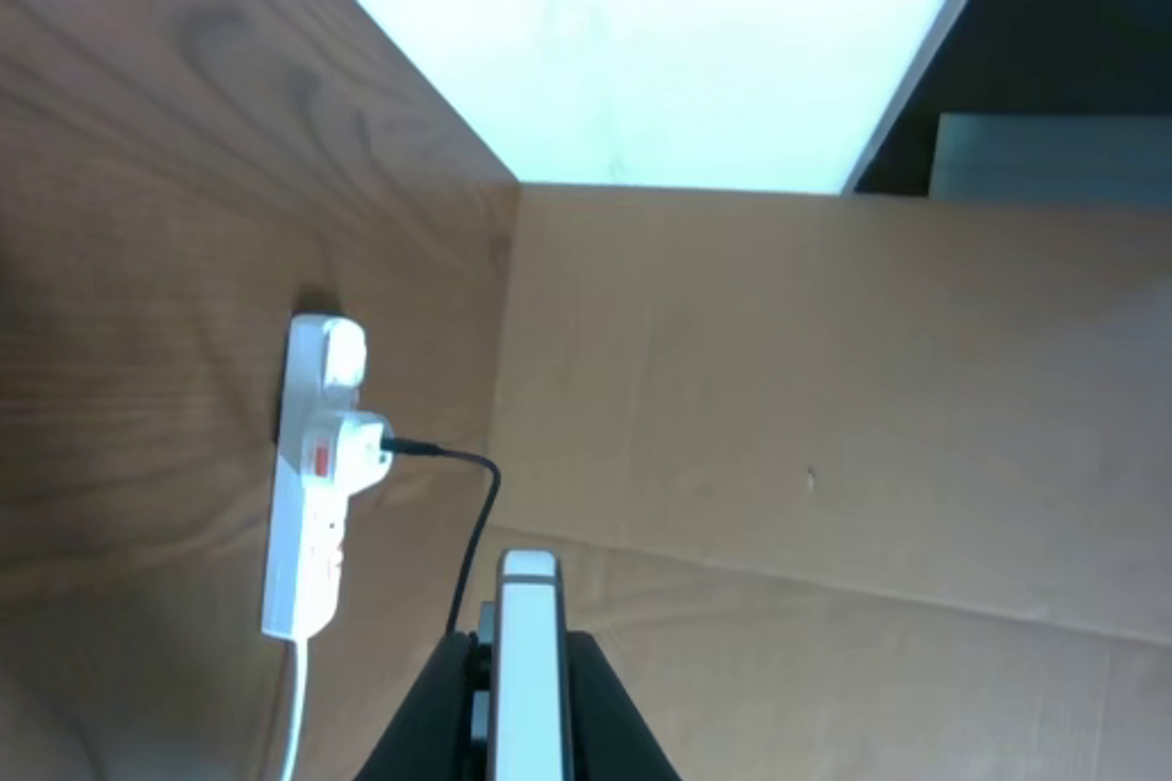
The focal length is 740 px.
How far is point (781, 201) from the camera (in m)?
0.786
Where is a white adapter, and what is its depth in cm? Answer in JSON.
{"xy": [331, 463], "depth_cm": 43.7}
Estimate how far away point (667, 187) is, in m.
0.824
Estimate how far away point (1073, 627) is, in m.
0.700
